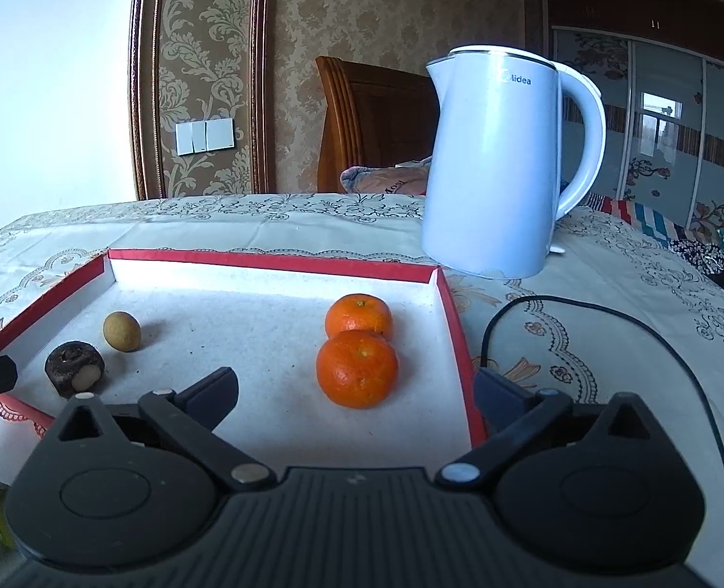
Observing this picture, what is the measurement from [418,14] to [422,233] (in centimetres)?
151.5

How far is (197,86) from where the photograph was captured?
792mm

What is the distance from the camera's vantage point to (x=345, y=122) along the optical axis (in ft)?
3.654

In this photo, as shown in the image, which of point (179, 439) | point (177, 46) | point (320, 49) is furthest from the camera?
point (320, 49)

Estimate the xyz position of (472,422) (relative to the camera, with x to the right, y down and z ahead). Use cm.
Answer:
(5.1, 6.0, 15.3)

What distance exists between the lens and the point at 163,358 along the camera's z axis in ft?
0.711

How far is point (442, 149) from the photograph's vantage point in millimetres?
347

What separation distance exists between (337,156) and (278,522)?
4.029ft

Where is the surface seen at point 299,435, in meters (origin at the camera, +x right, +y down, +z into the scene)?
(-0.032, 0.074, 0.174)

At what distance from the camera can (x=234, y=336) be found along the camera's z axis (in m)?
0.242

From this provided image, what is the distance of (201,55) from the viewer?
75.7cm

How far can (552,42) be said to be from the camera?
2.525 meters

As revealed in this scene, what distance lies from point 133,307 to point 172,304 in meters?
0.040

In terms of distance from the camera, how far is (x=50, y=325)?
0.215 metres

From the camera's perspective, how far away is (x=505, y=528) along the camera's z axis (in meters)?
0.043

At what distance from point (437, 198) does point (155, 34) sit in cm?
88.0

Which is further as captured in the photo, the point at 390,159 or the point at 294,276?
the point at 390,159

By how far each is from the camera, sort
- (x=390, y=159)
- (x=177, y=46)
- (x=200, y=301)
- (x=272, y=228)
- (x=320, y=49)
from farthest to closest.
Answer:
(x=390, y=159)
(x=320, y=49)
(x=177, y=46)
(x=272, y=228)
(x=200, y=301)

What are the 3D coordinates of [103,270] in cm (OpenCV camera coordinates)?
(-25.1, -2.1, 28.2)

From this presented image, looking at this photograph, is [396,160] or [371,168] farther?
[396,160]

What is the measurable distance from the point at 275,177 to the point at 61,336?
1.025 meters

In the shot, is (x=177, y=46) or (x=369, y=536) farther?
(x=177, y=46)

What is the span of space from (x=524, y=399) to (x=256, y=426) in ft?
0.458
